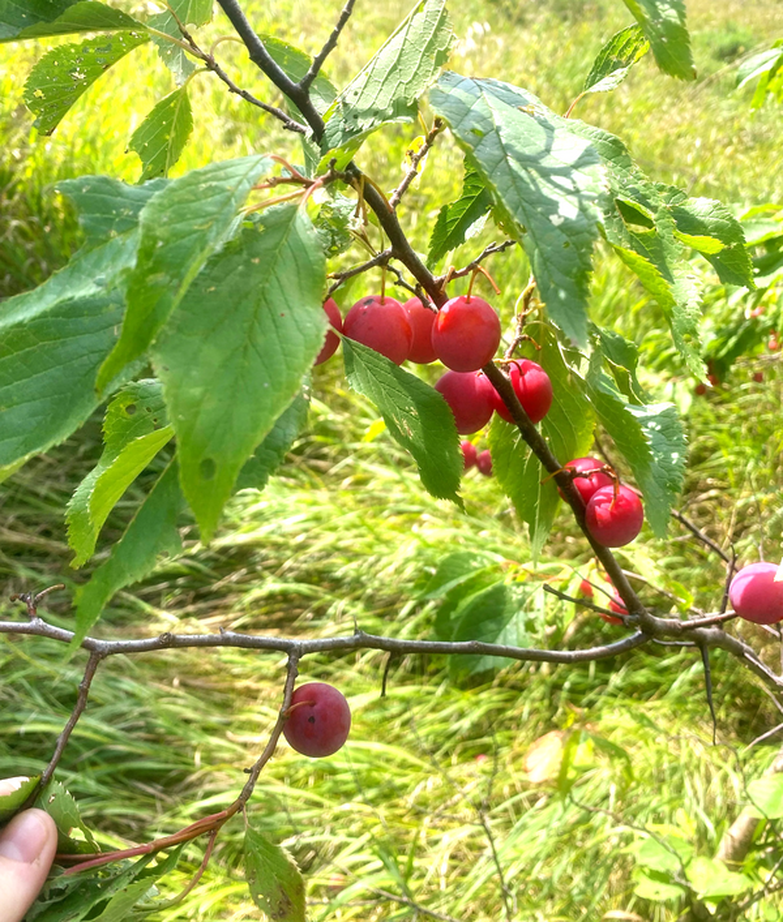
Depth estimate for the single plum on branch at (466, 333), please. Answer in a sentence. In camera coordinates, the single plum on branch at (466, 333) has a depth of 14.5 inches.
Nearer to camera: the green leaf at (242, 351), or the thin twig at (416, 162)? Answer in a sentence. Checking the green leaf at (242, 351) against the thin twig at (416, 162), the one with less depth is the green leaf.
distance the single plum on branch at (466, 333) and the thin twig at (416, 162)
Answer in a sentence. The real-world distance between the single plum on branch at (466, 333) and the thin twig at (416, 162) is approximately 2.9 inches.
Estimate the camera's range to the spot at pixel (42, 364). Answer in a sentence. Measured from the camera, the spot at pixel (42, 364) is 11.7 inches away.
